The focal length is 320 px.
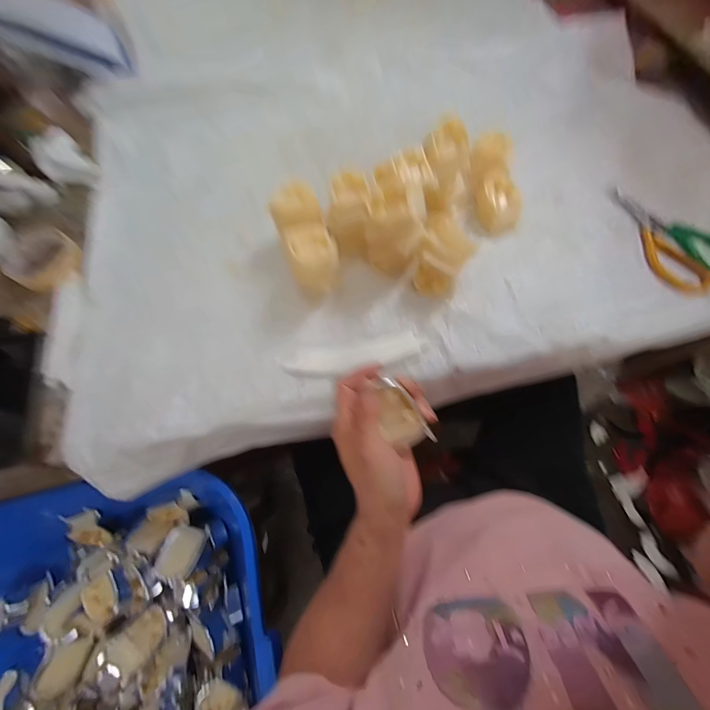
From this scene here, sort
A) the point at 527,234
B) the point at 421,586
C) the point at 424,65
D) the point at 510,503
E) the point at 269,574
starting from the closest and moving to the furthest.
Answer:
the point at 421,586 → the point at 510,503 → the point at 527,234 → the point at 424,65 → the point at 269,574

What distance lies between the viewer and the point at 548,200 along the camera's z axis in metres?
0.479

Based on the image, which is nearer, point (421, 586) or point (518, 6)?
point (421, 586)

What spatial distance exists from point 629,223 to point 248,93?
65.0 centimetres

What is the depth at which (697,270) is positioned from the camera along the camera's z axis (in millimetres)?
422

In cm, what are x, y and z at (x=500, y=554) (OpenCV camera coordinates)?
(12.6, 17.2, 28.0)

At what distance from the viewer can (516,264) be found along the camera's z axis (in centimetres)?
43.8

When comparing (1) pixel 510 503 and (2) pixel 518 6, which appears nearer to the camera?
(1) pixel 510 503

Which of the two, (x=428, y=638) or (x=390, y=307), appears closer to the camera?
(x=428, y=638)

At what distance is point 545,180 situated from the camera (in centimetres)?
49.3

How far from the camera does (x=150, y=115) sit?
1.787 feet

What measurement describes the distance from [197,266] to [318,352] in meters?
0.211

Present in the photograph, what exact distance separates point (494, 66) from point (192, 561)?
938mm

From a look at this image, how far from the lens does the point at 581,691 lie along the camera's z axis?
0.569 ft

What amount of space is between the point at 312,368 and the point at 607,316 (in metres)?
0.372

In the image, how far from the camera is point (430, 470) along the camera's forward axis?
0.521m

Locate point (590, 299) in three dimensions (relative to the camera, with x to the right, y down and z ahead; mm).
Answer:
(303, -72, 417)

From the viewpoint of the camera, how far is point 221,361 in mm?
387

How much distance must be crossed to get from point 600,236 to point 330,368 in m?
0.422

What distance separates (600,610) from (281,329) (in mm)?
371

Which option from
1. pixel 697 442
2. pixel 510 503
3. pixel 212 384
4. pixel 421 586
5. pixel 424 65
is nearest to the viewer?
pixel 421 586

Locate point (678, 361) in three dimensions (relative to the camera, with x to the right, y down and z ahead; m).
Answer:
(0.860, 0.017, 0.863)

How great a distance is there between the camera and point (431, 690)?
0.181 m
